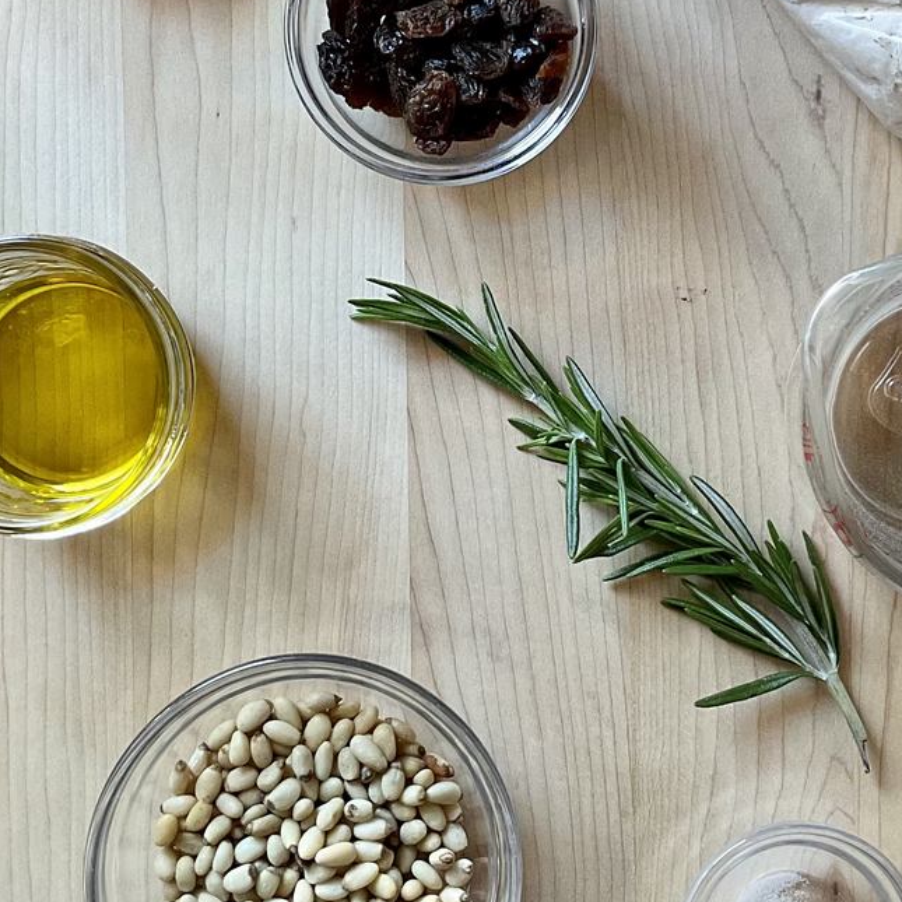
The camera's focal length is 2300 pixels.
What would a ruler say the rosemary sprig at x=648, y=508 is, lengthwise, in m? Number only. 0.162
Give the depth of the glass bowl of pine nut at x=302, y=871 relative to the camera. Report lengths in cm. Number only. 54.9
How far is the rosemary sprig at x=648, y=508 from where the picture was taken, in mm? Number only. 550
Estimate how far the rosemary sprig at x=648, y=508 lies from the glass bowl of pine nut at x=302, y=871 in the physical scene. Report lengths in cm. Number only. 12.0
